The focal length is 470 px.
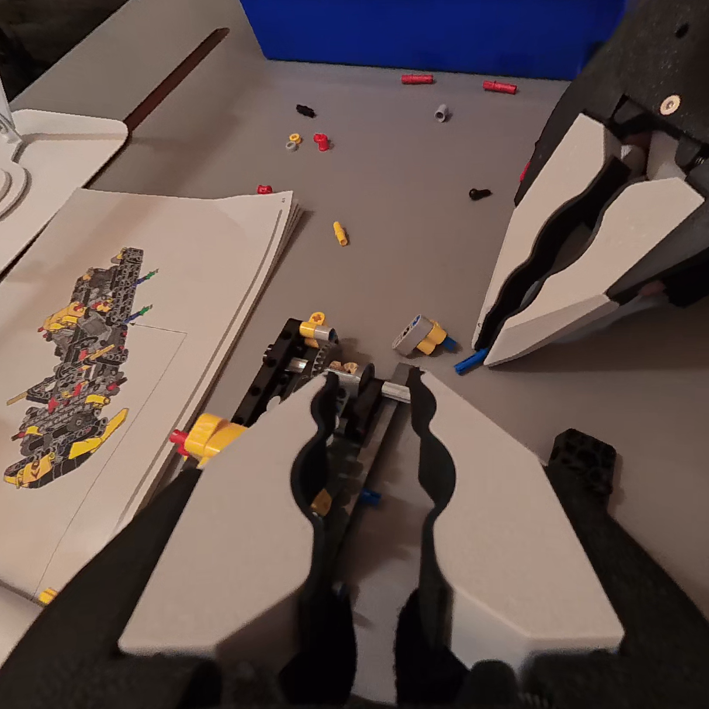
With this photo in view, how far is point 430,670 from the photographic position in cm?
15.8

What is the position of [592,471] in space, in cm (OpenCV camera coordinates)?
(9.5, 4.7, 17.6)

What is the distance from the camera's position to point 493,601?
0.063 meters

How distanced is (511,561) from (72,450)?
0.247 metres

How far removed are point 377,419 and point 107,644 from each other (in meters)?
0.161

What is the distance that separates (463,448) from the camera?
0.097 meters

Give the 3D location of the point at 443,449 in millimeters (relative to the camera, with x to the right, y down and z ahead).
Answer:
(19, 21, 98)

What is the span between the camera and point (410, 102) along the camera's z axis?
367 mm

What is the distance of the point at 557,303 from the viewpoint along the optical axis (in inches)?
7.45

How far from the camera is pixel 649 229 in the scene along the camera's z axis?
0.544 feet

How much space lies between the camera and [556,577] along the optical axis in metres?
0.066

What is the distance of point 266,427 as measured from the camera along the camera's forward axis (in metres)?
0.106

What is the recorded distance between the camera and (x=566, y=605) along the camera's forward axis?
0.062m

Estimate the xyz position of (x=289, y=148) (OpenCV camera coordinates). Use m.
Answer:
(-0.044, -0.142, 0.363)
